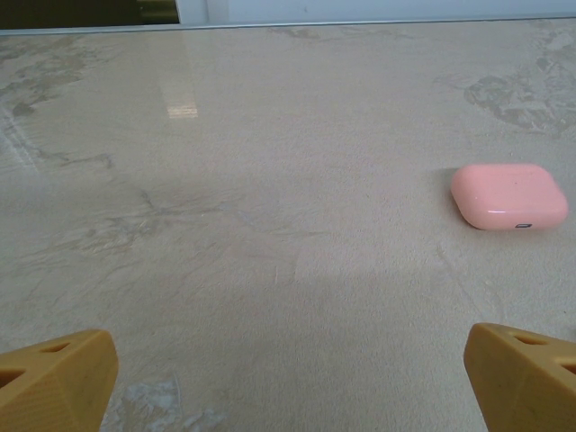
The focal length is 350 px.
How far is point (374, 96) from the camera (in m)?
0.292
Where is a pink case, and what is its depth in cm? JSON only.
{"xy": [515, 195], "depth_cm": 19.7}
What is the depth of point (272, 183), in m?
0.227
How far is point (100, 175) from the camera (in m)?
0.230
